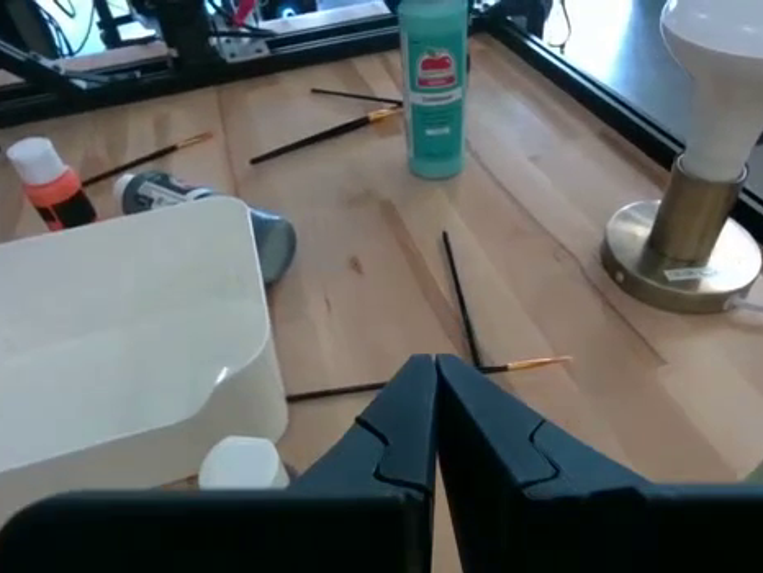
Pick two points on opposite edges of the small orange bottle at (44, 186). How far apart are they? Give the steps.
Real size ≈ 3.3 cm
Edges: (27, 195), (74, 172)
Apparent size = √((74 - 27)² + (195 - 172)²) = 52 px
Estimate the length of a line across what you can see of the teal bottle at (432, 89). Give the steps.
Real size ≈ 4.5 cm
Edges: (405, 89), (464, 89)
Apparent size = 464 - 405 = 59 px
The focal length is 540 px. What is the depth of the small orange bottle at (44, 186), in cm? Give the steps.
Distance = focal length × real size / apparent size = 540 × 3.3 / 52 = 34.3 cm
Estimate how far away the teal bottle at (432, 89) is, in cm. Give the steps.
Distance = focal length × real size / apparent size = 540 × 4.5 / 59 = 41.2 cm
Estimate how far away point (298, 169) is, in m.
0.49
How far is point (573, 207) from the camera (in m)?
0.42
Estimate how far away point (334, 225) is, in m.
0.42
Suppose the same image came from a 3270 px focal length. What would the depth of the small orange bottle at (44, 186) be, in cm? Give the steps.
Distance = focal length × real size / apparent size = 3270 × 3.3 / 52 = 207.5 cm
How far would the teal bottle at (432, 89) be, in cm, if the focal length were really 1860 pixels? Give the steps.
Distance = focal length × real size / apparent size = 1860 × 4.5 / 59 = 141.9 cm
